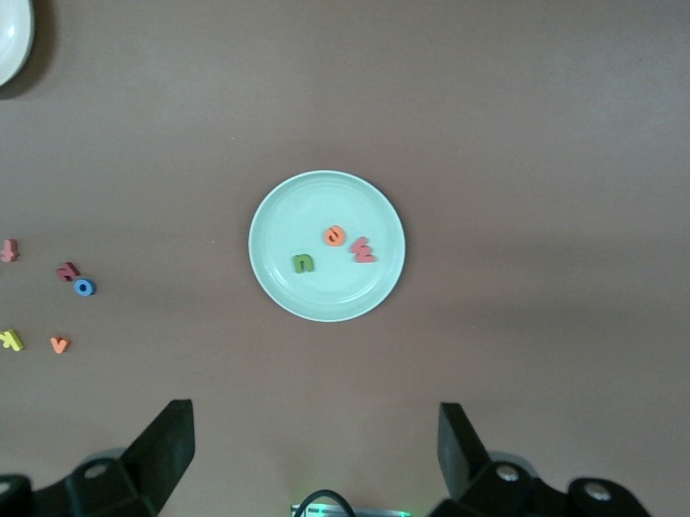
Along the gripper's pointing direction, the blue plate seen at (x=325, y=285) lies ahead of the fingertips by 40.0 centimeters.
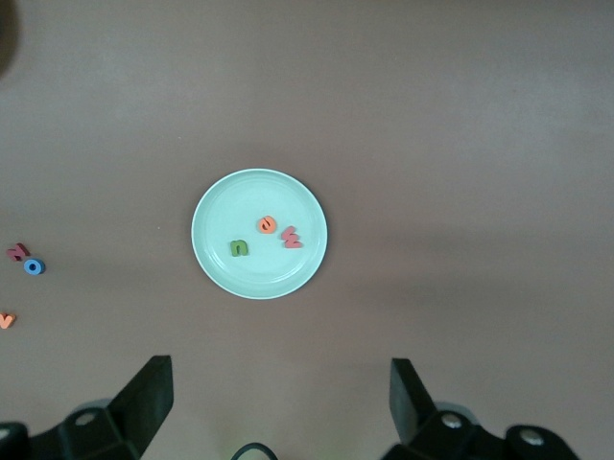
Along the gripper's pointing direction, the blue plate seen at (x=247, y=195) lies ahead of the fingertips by 39.5 centimeters.
